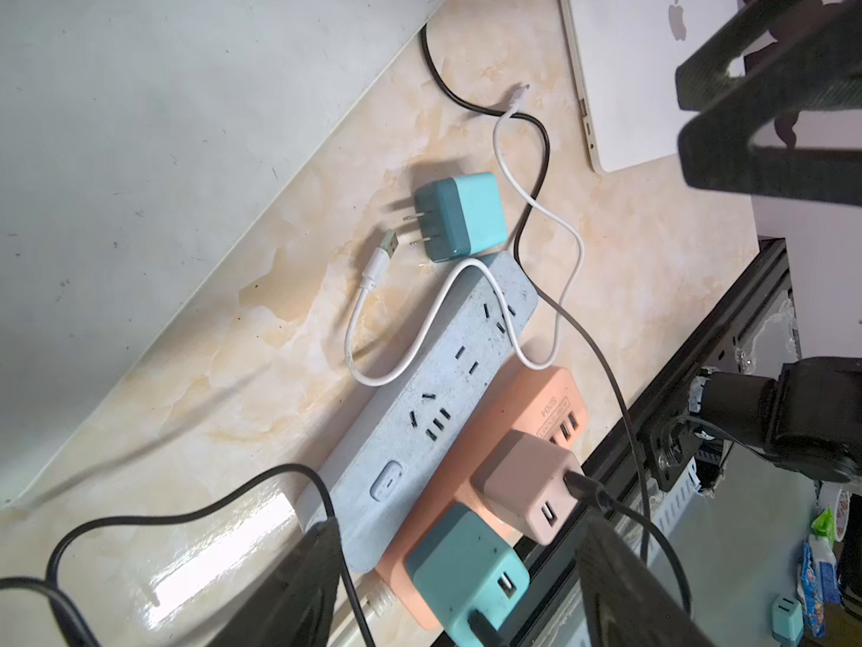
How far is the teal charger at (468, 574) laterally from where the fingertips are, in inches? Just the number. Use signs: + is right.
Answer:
0.3
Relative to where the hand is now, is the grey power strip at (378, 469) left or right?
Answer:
left
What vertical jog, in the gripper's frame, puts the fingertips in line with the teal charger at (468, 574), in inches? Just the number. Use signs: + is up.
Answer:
-3.0
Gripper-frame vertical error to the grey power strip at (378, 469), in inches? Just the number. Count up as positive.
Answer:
-2.1
